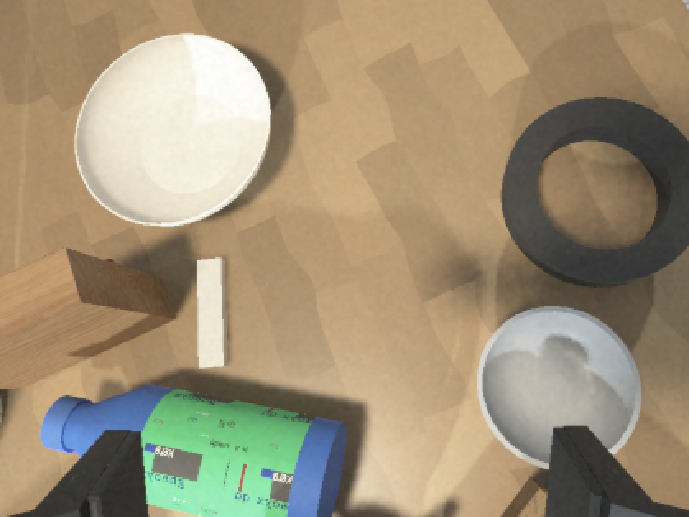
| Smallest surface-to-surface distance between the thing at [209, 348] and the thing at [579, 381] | 155 mm |
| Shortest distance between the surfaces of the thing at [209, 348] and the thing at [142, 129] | 27 mm |
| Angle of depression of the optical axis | 76° |
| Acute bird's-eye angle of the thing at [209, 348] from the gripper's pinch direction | 85° |
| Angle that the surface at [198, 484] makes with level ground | 18° |
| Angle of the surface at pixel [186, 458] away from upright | 86° |
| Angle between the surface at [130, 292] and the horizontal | 90° |
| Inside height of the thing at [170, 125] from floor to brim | 30 mm |
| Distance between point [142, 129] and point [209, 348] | 163 mm |
